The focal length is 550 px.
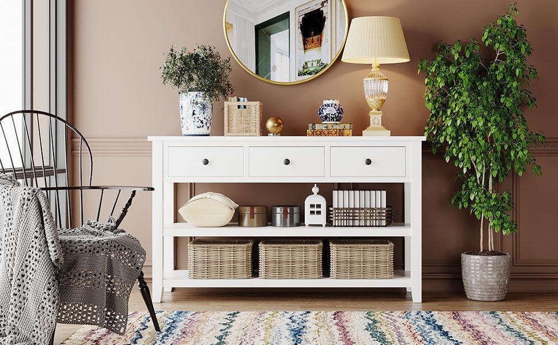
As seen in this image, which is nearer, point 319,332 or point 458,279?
point 319,332

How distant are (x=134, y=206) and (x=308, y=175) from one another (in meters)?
1.17

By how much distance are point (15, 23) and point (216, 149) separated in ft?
4.21

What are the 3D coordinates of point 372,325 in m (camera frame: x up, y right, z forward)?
(-0.72, 0.44, 2.59)

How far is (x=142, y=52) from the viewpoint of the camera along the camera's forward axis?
3.41 meters

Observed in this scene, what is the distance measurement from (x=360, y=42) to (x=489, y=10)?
90 centimetres

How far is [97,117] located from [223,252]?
1200 mm

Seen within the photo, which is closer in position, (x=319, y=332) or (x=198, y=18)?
(x=319, y=332)

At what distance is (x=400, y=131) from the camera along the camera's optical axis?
3.38 metres

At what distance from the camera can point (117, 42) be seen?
11.2ft

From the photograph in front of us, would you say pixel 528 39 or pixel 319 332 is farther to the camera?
pixel 528 39

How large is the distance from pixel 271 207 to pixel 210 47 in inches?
41.1

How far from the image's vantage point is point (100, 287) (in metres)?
2.05

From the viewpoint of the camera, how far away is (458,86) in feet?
10.0

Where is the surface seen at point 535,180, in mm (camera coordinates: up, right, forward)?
(-47, 1566, 3371)

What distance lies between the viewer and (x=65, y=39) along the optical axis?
3.35 m

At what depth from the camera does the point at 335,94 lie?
340 centimetres

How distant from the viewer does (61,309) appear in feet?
6.61

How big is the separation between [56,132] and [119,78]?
1.66ft

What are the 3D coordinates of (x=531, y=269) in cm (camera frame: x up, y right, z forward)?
(-60, 154, 337)

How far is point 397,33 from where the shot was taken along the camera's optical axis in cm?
310
